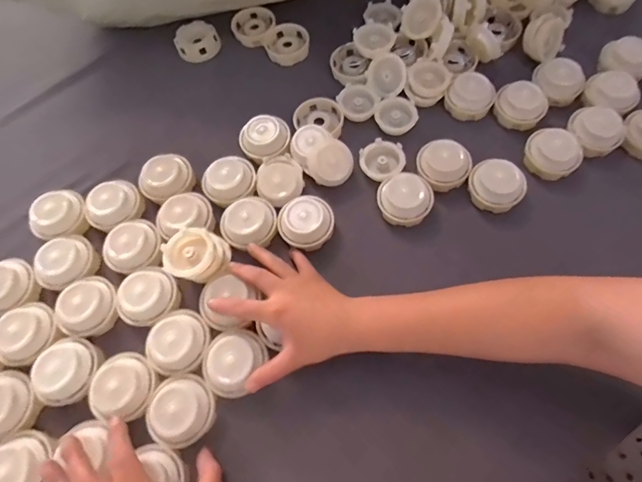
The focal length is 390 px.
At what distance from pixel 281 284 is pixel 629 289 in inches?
11.45

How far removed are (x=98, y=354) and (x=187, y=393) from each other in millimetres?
119

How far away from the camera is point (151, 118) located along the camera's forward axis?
613mm

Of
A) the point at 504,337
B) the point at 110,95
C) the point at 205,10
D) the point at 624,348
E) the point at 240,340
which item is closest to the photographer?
the point at 624,348

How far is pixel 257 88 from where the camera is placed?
61.1cm

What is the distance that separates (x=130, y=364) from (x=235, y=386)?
111 millimetres

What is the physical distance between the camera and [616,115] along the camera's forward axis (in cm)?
44.9

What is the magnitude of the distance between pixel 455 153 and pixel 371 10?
29.1 centimetres

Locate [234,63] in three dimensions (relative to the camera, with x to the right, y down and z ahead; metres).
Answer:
(-0.127, -0.265, 0.601)

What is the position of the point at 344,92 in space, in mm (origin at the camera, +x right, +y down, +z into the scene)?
(32, -197, 523)

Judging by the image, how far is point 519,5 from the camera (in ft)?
1.791

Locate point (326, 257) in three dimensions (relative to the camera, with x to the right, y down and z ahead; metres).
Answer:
(0.008, 0.020, 0.480)

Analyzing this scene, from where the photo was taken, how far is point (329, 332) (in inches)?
14.42

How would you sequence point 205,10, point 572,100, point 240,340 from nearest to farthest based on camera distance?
point 240,340, point 572,100, point 205,10

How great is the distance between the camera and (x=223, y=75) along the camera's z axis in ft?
1.991

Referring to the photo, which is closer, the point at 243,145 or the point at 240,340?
the point at 240,340

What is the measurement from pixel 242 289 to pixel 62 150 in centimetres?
37.6

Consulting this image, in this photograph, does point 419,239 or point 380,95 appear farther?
point 380,95

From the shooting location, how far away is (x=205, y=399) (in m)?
0.389

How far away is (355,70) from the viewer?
54.1 cm

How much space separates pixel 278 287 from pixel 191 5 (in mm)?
412

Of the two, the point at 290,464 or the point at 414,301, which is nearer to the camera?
the point at 414,301

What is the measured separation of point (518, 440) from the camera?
0.429 m
